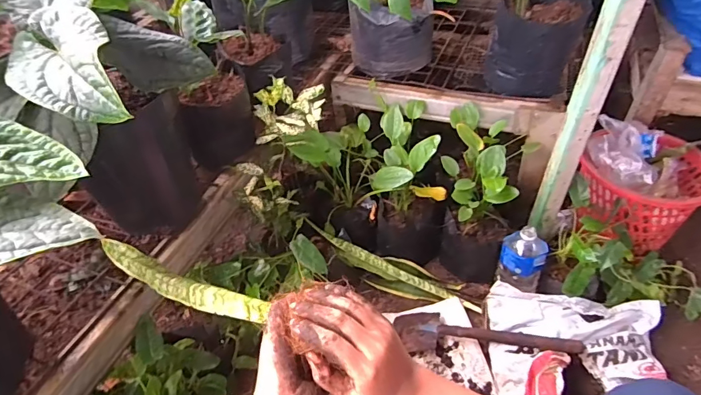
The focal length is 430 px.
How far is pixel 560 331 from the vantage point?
2.939ft

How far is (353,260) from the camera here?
3.451 feet

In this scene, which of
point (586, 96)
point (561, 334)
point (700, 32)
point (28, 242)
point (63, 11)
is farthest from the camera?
point (700, 32)

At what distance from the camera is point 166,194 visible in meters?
0.79

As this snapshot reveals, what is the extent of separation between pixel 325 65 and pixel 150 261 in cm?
81.3

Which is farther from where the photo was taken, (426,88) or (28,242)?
(426,88)

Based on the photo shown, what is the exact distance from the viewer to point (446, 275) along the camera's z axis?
1.09 metres

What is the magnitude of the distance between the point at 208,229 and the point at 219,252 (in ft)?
1.38

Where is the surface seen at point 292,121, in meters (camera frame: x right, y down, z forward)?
(-0.127, -0.168, 0.944)

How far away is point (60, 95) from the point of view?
503mm

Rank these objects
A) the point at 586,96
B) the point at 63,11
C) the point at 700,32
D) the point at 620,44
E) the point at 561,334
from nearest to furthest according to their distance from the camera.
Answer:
the point at 63,11
the point at 620,44
the point at 586,96
the point at 561,334
the point at 700,32

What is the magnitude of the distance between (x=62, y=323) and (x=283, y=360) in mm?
1049

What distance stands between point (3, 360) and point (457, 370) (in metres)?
0.79

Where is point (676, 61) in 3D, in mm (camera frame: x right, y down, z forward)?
(807, -336, 1065)

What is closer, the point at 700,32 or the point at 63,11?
the point at 63,11

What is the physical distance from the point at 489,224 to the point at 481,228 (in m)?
0.02

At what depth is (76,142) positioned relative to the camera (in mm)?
571

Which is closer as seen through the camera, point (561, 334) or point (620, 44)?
point (620, 44)

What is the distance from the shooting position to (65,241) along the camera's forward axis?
0.41m

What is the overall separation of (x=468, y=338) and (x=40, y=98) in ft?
2.88

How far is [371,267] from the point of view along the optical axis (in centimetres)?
105.4

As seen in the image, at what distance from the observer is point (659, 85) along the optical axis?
1.11 m

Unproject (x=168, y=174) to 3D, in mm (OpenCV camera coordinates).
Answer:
(-326, -42, 771)
